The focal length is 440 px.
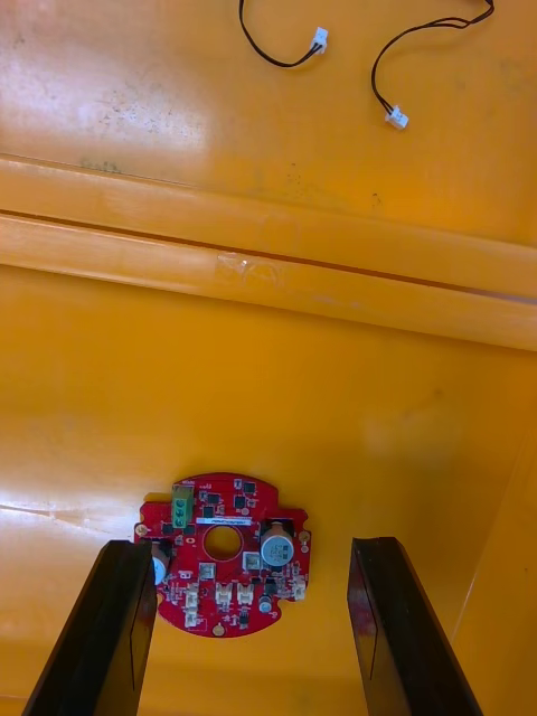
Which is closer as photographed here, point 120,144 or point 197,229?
point 197,229

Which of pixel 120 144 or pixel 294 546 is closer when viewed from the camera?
pixel 120 144

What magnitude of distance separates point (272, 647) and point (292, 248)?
23.9 cm

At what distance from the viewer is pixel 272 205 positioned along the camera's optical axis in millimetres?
130

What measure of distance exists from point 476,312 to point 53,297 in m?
0.174

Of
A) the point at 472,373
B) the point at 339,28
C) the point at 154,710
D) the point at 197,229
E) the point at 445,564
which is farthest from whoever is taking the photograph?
the point at 154,710

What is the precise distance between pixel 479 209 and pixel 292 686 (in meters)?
0.286

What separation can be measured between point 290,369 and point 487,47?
15.7 centimetres

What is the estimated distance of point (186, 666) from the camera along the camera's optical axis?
0.258 m

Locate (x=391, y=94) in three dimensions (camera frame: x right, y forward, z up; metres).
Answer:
(0.055, 0.180, 0.105)

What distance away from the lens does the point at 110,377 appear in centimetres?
21.0

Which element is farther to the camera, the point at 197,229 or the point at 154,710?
the point at 154,710

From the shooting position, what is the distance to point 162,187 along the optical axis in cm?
12.8

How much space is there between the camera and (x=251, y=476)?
0.738ft

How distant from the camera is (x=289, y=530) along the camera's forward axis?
0.222 m

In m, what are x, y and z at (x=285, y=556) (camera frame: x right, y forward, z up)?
(0.013, 0.210, -0.100)

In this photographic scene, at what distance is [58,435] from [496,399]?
218 millimetres

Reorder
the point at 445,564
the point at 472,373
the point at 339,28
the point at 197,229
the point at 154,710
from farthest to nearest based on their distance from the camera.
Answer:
the point at 154,710 > the point at 445,564 > the point at 472,373 > the point at 339,28 > the point at 197,229

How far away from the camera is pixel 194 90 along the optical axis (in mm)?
179

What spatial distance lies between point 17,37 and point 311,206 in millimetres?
135

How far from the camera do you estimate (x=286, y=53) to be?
176 millimetres

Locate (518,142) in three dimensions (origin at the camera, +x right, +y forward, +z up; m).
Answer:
(0.112, 0.186, 0.088)

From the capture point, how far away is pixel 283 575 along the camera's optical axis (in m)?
0.228
